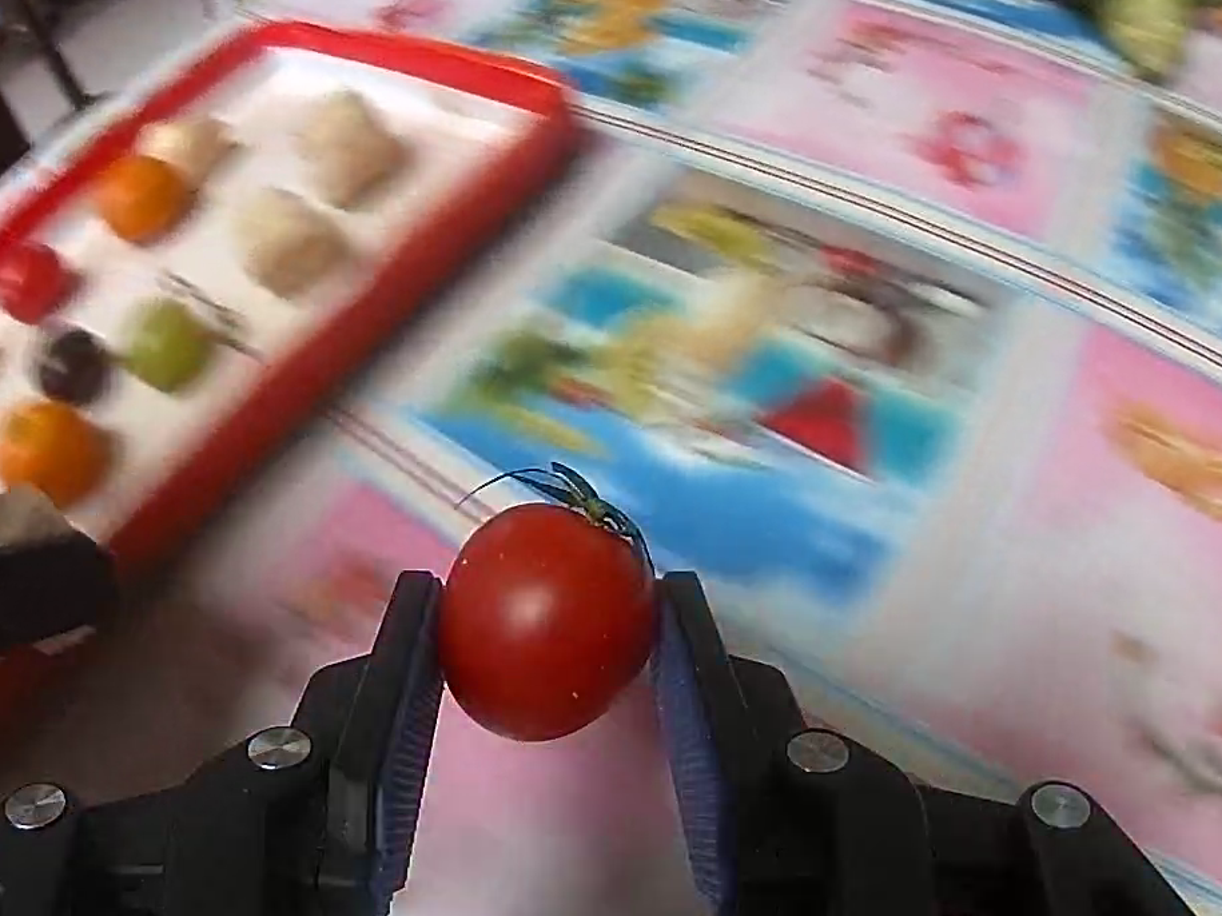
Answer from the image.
Q: Give me the range from the camera to the green vegetable at pixel (1149, 16). (Unit: inches) Tell me briefly.
A: 9.4 inches, roughly.
Q: How far should the jaws open to grab the tomato at pixel (548, 601) (inches)? Tell me briefly.
A: Somewhere near 1.1 inches.
Q: What distance separates the green vegetable at pixel (1149, 16) from the tomato at pixel (548, 601) (inches)? Tell me briefly.
A: ~12.9 inches
Q: The red-rimmed white tray at pixel (295, 342) is how far from the camera (inches)? Tell me briefly.
A: 7.8 inches.
